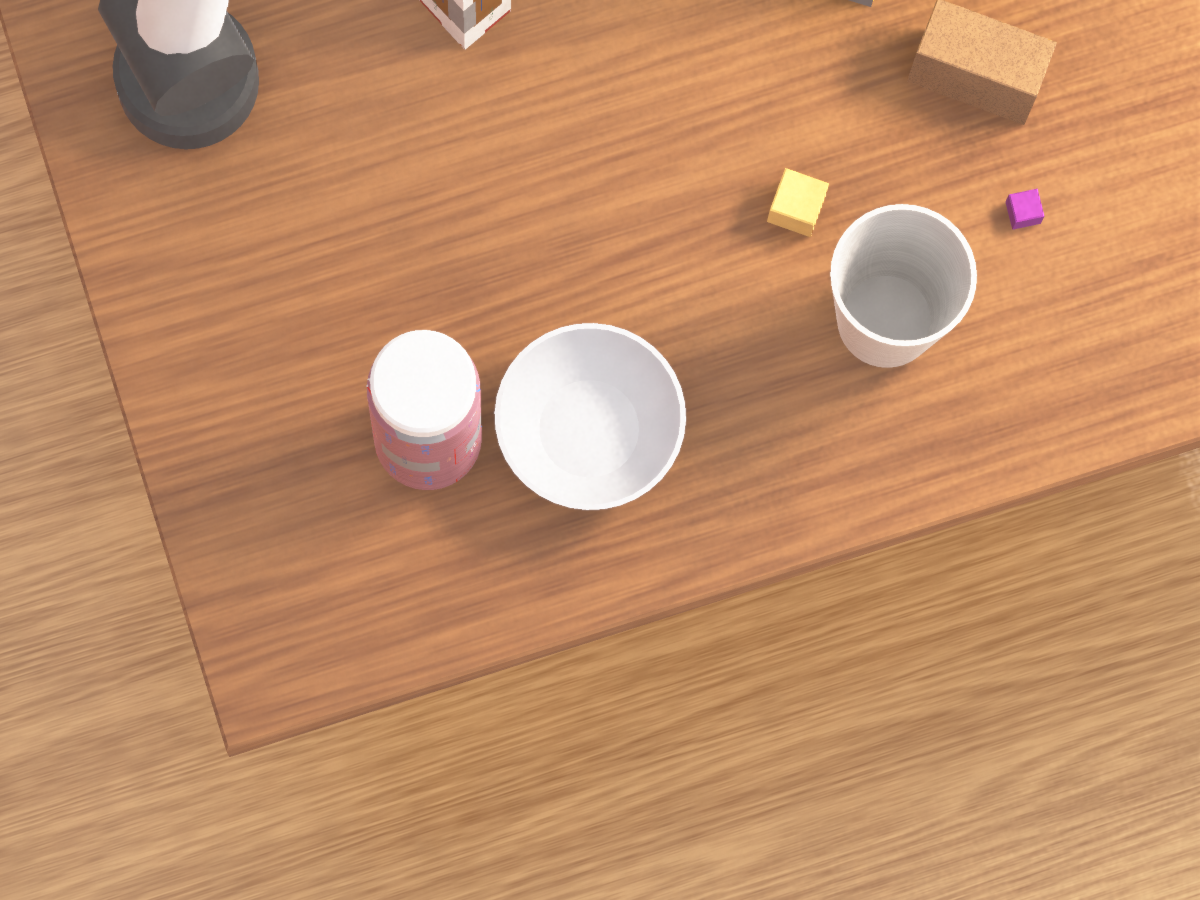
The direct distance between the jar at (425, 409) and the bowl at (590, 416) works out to 0.2 metres.
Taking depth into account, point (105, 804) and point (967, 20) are 0.9 metres apart.
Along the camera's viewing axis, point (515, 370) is 2.2 metres out.
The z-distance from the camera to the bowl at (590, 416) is 2.3 metres.
